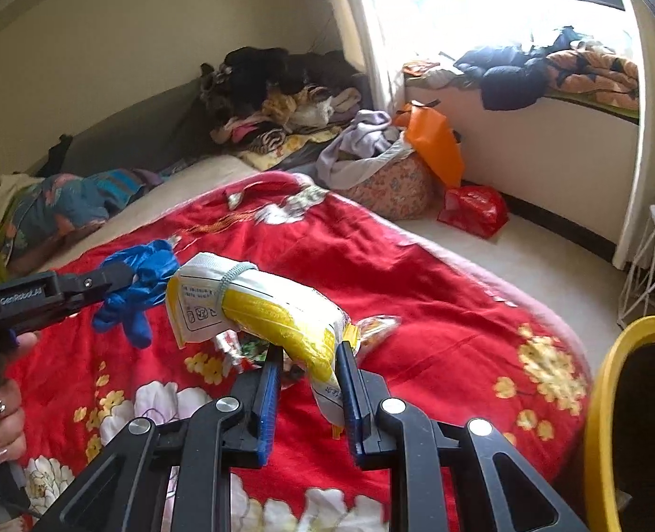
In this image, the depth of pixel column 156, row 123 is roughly 163 cm.
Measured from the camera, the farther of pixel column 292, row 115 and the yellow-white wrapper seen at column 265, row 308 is pixel column 292, row 115.
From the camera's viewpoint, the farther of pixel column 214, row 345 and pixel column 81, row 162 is pixel column 81, row 162.
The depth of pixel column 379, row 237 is 35 cm.
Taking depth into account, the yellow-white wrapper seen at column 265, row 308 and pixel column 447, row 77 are 164 cm apart.
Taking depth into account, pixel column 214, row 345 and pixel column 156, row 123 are 208 cm apart.
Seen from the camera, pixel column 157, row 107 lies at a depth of 161 cm.
